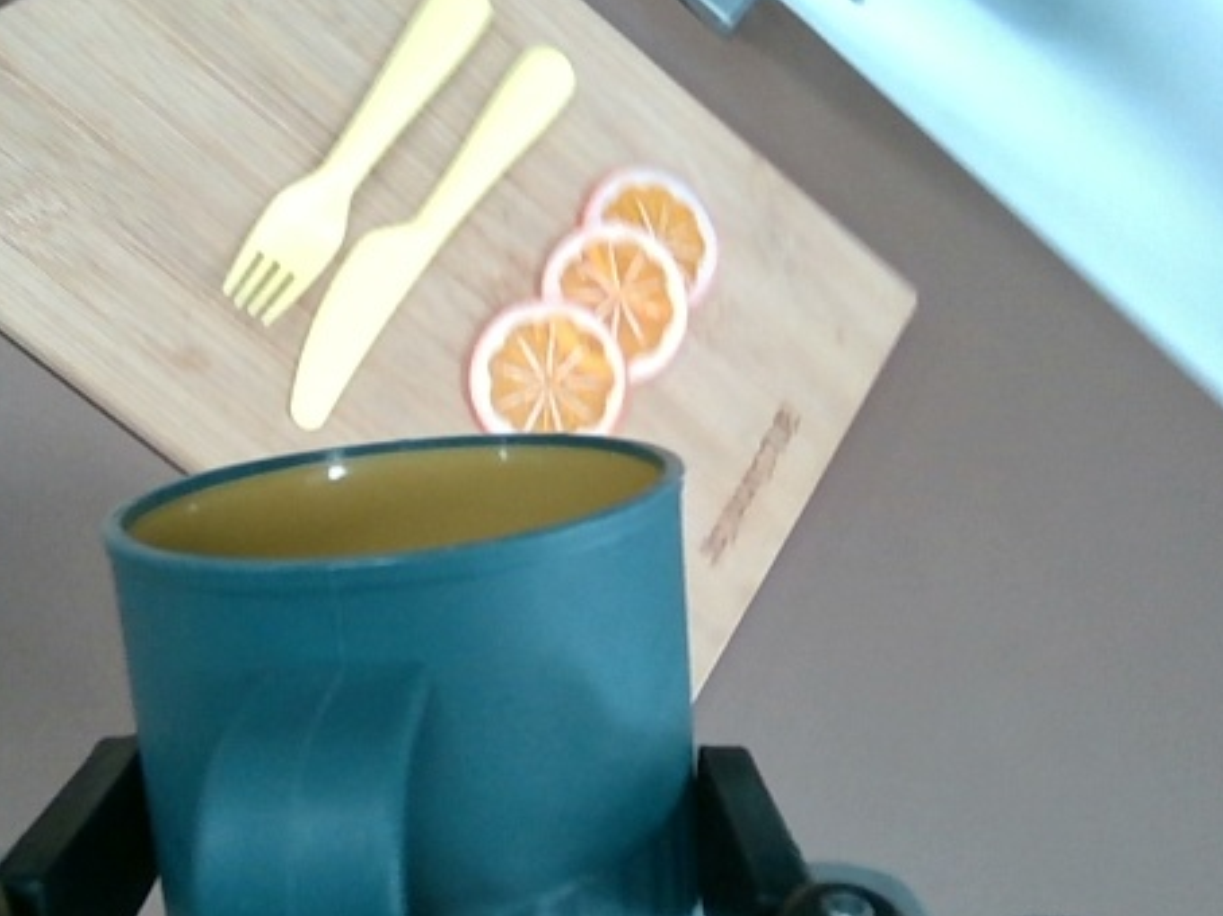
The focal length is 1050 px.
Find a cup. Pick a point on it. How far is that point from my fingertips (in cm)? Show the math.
Where the fingertips would meet: pixel (425, 816), depth ~ 16.4 cm
Cup: pixel (408, 650), depth ~ 11.2 cm
Forward = object depth - fingertip depth = 11.2 - 16.4 = -5.2 cm
Right of the fingertips ~ 0.2 cm
Down from the fingertips ~ -3.8 cm
Total distance = sqrt(forward**2 + right**2 + down**2) = sqrt((-5.2)**2 + 0.2**2 + (-3.8)**2) = 6.4 cm
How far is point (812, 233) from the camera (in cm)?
42.5
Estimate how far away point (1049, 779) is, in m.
0.429
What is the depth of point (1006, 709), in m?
0.429
